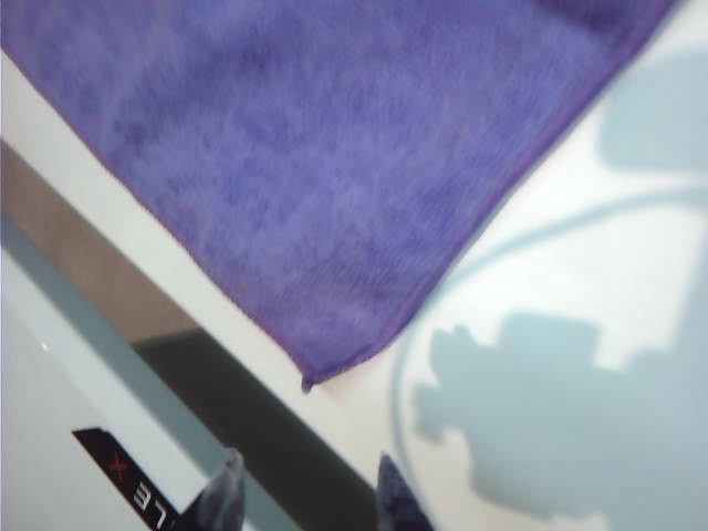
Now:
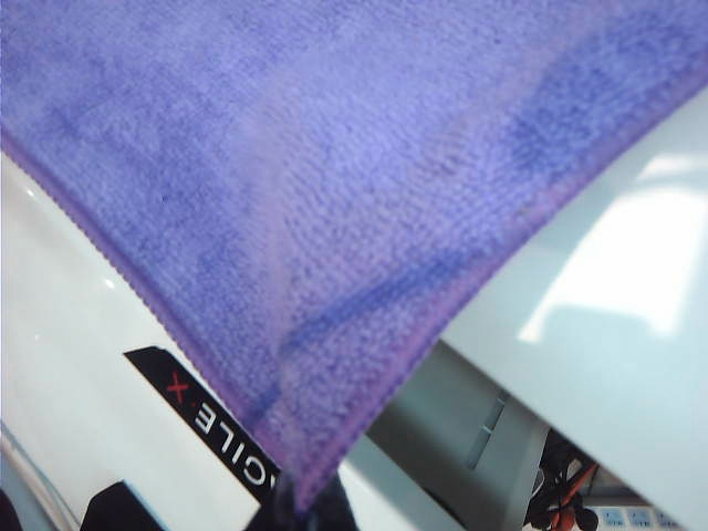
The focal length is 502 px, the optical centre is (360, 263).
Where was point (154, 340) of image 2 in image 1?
[99, 422]
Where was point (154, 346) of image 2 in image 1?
[98, 428]
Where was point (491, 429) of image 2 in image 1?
hidden
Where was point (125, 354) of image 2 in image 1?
[74, 433]
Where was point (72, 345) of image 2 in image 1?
[28, 420]
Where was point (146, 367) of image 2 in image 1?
[92, 446]
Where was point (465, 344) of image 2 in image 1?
[350, 449]
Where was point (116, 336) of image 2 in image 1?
[66, 416]
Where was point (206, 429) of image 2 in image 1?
[143, 507]
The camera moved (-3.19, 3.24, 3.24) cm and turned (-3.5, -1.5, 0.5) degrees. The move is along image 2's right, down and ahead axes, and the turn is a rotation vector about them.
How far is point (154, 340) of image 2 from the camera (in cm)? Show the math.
Same point in image 1: (99, 422)
Lens distortion: small
Corrected for the turn = (99, 422) rotated by (3.5, 1.5, -0.5) degrees = (121, 389)
Shift in y = 389 - 340 = 49 px
Pixels from centre = 389 - 263 = 126 px
Depth = (focal length * move down - pixels from centre * move ahead) / shift = (502 * 3.24 - 126 * 3.24) / 49 = (1626.48 - 408.24) / 49 = 1218.24 / 49 = 24.9 cm
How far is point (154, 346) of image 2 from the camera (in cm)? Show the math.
Same point in image 1: (98, 428)
Lens distortion: small
Corrected for the turn = (98, 428) rotated by (3.5, 1.5, -0.5) degrees = (120, 395)
Shift in y = 395 - 346 = 49 px
Pixels from centre = 395 - 263 = 132 px
Depth = (focal length * move down - pixels from centre * move ahead) / shift = (502 * 3.24 - 132 * 3.24) / 49 = (1626.48 - 427.68) / 49 = 1198.8 / 49 = 24.5 cm
